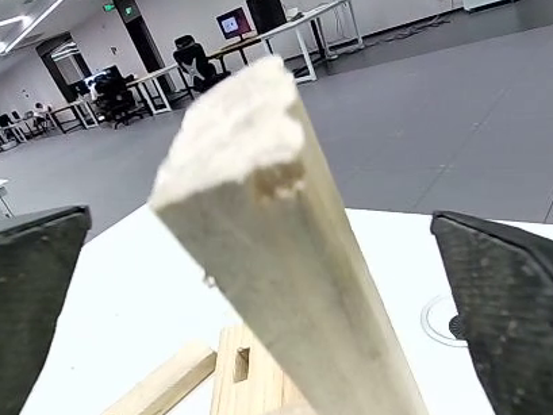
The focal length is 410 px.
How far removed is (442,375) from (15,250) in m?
0.29

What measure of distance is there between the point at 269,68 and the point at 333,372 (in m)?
0.07

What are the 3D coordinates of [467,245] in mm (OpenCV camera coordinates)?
(37, 7, 81)

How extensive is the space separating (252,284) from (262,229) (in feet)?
0.04

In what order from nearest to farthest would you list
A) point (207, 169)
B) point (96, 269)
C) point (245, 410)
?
point (207, 169) → point (245, 410) → point (96, 269)

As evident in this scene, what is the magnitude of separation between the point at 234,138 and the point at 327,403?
0.239ft

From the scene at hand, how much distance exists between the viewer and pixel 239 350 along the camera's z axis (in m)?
0.36

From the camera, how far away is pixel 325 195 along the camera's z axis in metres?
0.08

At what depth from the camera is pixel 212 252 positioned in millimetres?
76

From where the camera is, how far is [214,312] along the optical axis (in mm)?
446

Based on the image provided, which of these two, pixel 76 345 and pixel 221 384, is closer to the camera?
pixel 221 384

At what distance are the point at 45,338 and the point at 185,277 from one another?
1.522 feet

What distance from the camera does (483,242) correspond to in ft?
0.26

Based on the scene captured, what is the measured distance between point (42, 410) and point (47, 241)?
0.42 metres

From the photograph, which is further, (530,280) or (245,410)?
(245,410)

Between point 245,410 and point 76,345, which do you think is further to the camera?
point 76,345

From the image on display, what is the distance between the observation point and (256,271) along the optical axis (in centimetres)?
8.1

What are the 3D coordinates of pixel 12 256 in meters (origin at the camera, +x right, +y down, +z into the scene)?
(-0.042, 0.008, 0.065)

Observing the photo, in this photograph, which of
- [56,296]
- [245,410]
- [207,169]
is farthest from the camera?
[245,410]

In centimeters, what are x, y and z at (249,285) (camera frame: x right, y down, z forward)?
(-0.5, 1.6, 8.2)

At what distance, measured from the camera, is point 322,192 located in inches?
2.98

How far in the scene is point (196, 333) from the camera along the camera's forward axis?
1.400 feet

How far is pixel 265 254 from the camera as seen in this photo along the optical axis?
3.13 inches
